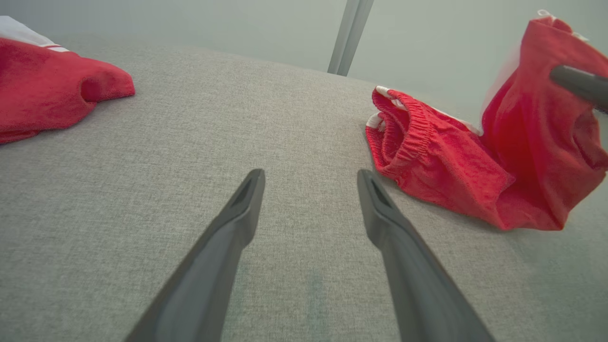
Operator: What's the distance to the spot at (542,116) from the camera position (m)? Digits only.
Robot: 0.163
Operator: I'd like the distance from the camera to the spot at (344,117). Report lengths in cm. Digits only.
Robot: 28.4
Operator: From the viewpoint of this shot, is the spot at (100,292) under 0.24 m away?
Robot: yep
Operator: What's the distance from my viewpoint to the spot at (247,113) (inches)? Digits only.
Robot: 9.7
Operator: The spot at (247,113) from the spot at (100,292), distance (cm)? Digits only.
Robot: 18.5
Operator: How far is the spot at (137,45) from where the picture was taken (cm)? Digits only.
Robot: 32.7
